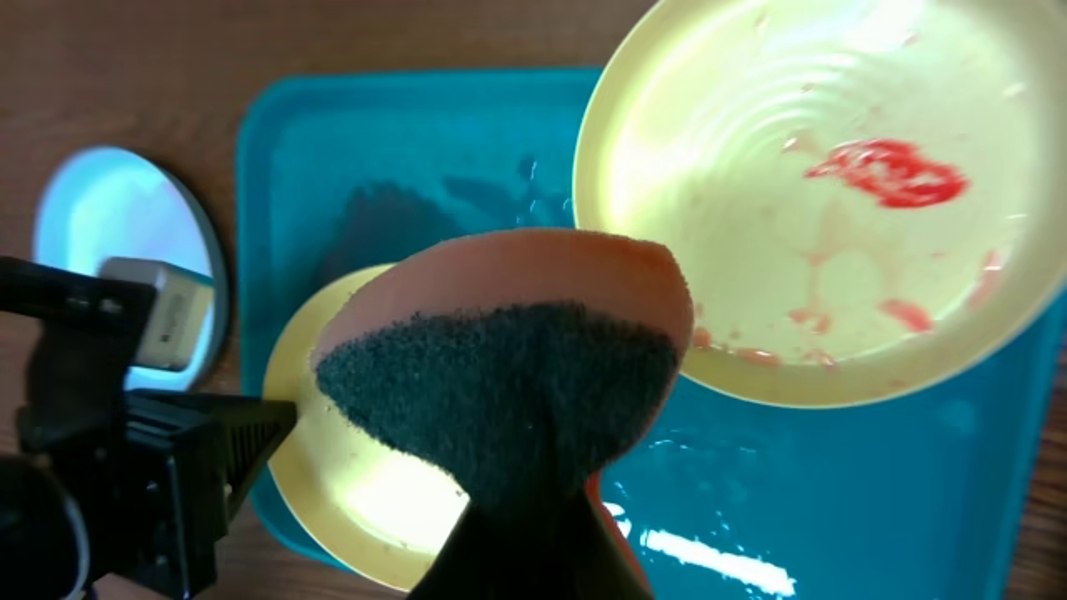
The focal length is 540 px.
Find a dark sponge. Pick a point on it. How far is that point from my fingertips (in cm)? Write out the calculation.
Where the fingertips would meet: at (527, 496), depth: about 9.5 cm
Dark sponge: at (512, 392), depth: about 7.1 cm
Ahead = object depth - fingertip depth = 7.1 - 9.5 = -2.4 cm
Right of the fingertips: about -0.2 cm
Down from the fingertips: about -2.3 cm
Distance = sqrt(ahead^2 + right^2 + down^2) = sqrt((-2.4)^2 + (-0.2)^2 + (-2.3)^2) = 3.3 cm
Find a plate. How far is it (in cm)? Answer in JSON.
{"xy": [824, 139], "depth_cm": 22.3}
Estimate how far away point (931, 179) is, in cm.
20.9
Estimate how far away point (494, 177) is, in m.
0.29
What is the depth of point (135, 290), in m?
0.21
